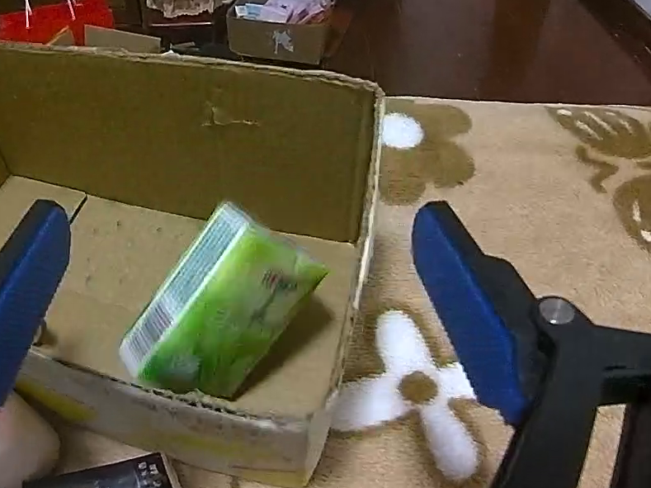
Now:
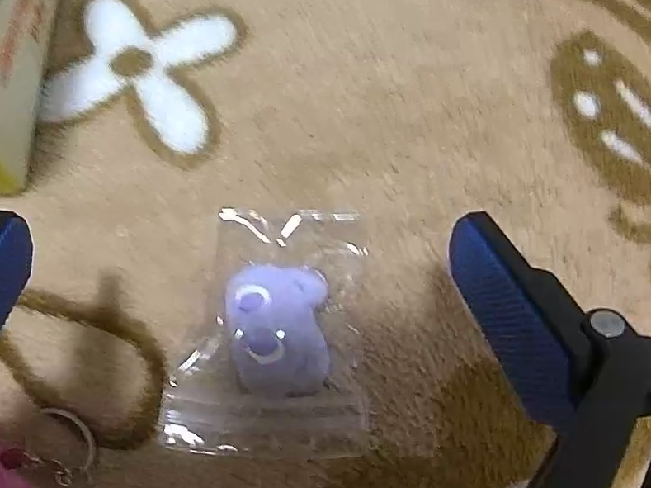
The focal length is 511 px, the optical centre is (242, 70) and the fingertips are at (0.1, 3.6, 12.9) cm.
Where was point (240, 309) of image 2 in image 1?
out of view
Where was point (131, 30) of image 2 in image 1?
[420, 355]
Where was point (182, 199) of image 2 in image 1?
out of view
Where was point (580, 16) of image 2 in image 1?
out of view
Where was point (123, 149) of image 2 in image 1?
[402, 469]
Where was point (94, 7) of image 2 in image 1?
[385, 320]
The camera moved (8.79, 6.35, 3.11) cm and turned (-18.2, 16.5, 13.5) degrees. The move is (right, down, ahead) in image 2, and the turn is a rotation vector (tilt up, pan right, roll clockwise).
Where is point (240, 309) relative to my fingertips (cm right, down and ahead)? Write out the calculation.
Match in image 1: out of view, so can't triangulate
Depth: about 13.4 cm
Right of the camera: about -0.1 cm
Down from the camera: about 6.8 cm
From the fingertips = (right, down, depth) - fingertips = (-0.1, 6.8, 13.4) - (0.1, 3.6, 12.9) = (-0.2, 3.2, 0.5) cm
Is that point where the fingertips would close? no
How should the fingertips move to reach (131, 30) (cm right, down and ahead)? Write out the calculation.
Match in image 1: (420, 355)
Lens distortion: too large to triangulate
Depth: about 22.0 cm
Right of the camera = (x - centre x) * depth / focal length = (131 - 242) * 22.0 / 511 = -4.8 cm
Down from the camera = (y - centre y) * depth / focal length = (30 - 70) * 22.0 / 511 = -1.7 cm
From the fingertips = (right, down, depth) - fingertips = (-4.8, -1.7, 22.0) - (0.1, 3.6, 12.9) = (-4.9, -5.3, 9.1) cm
Is that point where the fingertips would close? no
